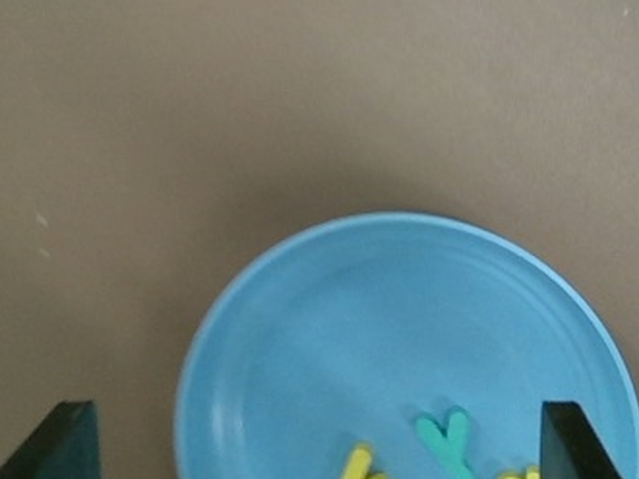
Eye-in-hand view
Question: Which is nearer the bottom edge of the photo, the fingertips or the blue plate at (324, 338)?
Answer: The fingertips

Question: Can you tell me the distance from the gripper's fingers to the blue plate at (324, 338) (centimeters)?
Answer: About 17.4 cm

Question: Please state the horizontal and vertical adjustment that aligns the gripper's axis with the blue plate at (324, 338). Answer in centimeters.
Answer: 1.0 cm left and 4.4 cm down

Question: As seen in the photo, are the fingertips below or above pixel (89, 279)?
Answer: Below

